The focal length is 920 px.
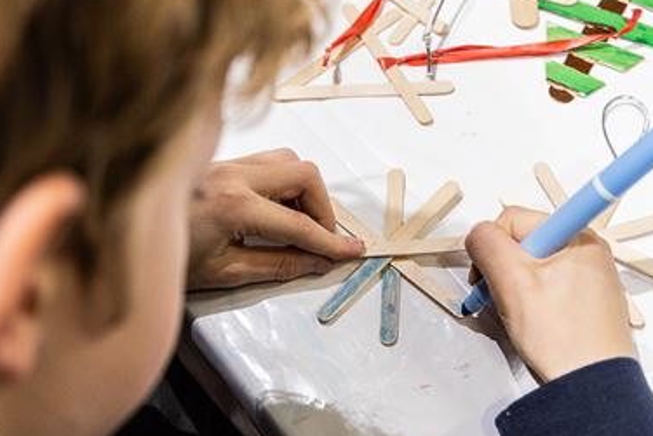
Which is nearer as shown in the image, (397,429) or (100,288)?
(100,288)

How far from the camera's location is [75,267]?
1.13 ft

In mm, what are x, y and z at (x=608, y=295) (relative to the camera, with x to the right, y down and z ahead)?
(195, 53, 634)

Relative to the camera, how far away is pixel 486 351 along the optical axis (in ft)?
2.10

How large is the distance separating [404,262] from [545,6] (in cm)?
30

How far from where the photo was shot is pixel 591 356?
611 mm

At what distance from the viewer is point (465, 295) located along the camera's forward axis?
665 millimetres

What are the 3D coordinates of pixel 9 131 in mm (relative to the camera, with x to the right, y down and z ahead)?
(-103, -28, 296)

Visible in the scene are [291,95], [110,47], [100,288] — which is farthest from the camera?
[291,95]

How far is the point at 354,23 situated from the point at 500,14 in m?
0.13

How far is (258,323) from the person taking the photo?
2.09ft

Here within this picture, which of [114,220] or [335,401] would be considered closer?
[114,220]

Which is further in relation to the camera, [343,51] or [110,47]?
[343,51]

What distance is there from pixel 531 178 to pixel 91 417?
42cm

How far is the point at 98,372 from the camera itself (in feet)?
1.36

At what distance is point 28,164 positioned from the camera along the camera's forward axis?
11.9 inches

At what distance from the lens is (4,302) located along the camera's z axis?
1.02ft

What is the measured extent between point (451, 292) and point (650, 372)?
15 cm

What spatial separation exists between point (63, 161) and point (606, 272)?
0.44 m

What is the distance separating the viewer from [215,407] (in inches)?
38.6

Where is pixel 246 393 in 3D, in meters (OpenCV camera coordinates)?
(-0.05, 0.12, 0.61)

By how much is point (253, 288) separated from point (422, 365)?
0.43 feet

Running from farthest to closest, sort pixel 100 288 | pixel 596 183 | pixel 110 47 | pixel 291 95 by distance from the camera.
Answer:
pixel 291 95, pixel 596 183, pixel 100 288, pixel 110 47
